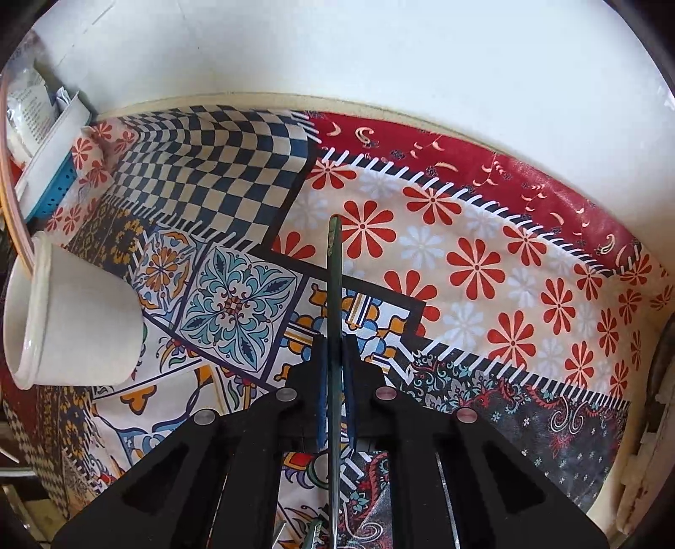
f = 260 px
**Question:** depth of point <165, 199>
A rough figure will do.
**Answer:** 18 cm

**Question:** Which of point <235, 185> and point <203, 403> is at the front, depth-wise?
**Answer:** point <203, 403>

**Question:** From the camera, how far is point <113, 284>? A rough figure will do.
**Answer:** 13 cm

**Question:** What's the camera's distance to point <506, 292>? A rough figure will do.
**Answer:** 13 cm

